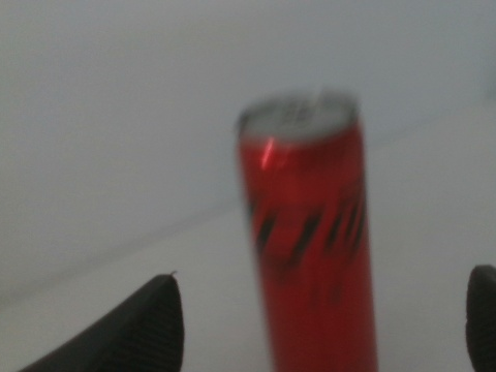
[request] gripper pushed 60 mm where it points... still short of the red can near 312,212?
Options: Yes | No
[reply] Yes
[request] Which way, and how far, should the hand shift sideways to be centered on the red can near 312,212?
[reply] Left: 2 mm
